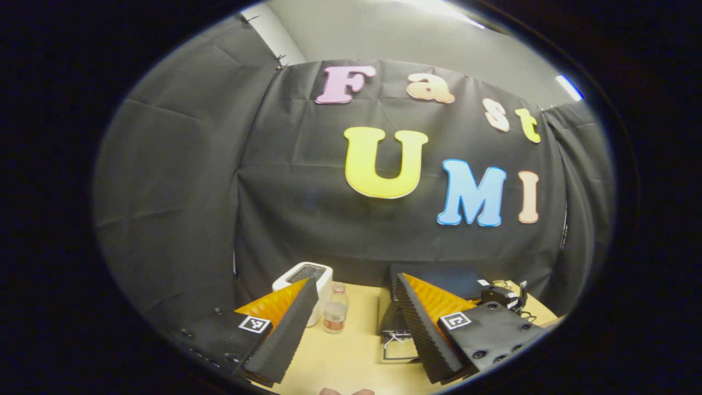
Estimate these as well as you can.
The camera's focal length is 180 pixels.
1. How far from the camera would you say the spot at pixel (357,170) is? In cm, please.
71.2 centimetres
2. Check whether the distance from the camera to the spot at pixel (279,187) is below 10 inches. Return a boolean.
False
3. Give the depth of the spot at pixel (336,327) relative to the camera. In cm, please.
37.6 centimetres
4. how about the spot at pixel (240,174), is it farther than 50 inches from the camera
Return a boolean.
False
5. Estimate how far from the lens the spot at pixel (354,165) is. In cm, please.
71.5 centimetres
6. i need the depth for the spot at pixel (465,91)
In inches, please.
24.1 inches
